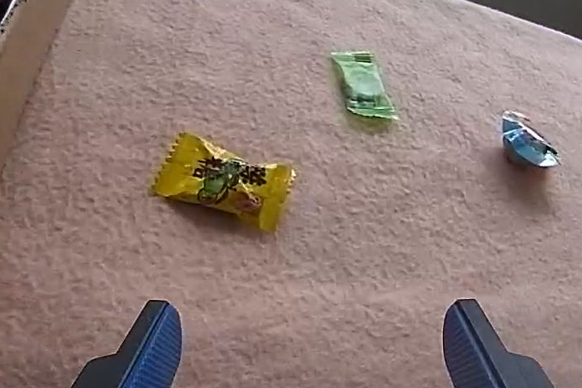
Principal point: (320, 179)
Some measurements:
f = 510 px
What are the coordinates, in cm, of the yellow candy in a camera-centered frame with axes x right, y forward, z up? [-3.2, 18.4, -0.3]
